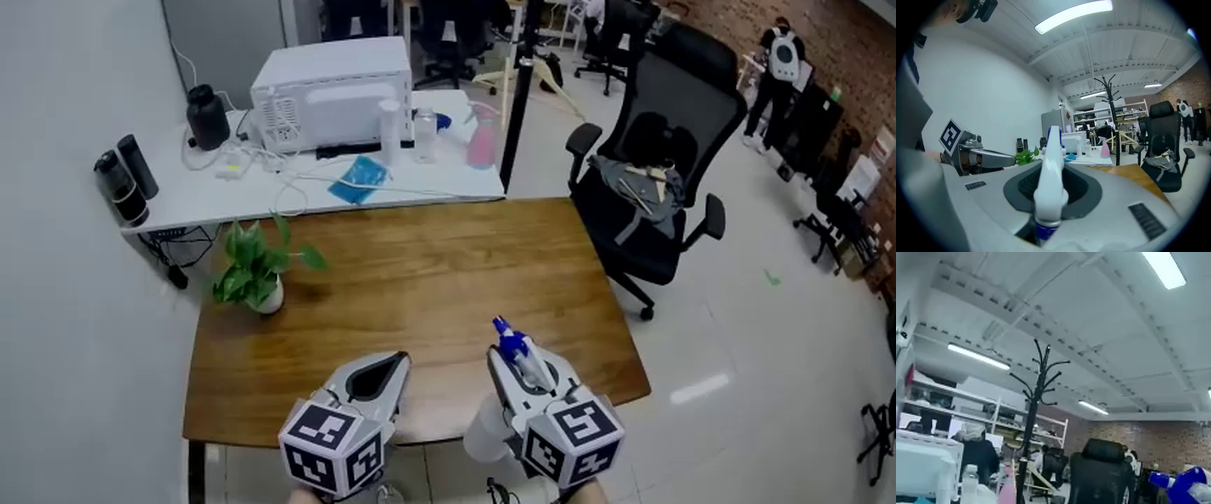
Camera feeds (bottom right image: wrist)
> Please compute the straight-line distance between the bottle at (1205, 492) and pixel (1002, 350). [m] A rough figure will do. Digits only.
3.7
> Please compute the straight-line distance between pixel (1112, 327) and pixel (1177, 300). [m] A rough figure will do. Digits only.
0.9
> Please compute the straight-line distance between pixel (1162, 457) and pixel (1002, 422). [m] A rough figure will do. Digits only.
3.5
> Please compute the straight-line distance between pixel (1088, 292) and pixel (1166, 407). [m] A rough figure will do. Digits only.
3.2
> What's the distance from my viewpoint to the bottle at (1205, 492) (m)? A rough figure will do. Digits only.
0.1
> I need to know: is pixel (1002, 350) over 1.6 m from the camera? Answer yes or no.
Yes
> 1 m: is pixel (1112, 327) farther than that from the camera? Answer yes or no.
Yes
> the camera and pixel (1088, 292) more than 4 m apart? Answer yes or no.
No
